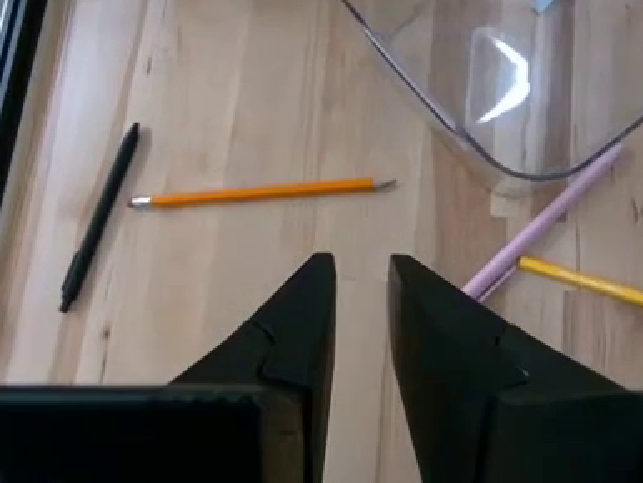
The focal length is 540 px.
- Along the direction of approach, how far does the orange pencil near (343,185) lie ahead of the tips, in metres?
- About 0.237m, forward only.
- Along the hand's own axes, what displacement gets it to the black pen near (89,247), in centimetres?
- Shift 17.8cm left, 11.7cm down and 25.3cm forward.
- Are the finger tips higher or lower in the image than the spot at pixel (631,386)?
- The finger tips are higher in the image.
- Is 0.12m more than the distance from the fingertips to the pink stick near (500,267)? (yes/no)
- no
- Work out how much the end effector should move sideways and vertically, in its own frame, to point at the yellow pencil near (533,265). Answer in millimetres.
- It's 115mm right and 96mm down.
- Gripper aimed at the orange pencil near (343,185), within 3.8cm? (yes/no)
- no
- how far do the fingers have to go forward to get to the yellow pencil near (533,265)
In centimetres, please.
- Approximately 18.7cm.
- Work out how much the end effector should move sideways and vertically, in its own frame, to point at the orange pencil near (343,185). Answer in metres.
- Go 0.004m right and 0.064m down.
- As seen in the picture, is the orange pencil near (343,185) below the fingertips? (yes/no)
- No.
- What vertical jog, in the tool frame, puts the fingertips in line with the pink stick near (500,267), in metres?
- It's 0.099m down in the gripper's frame.
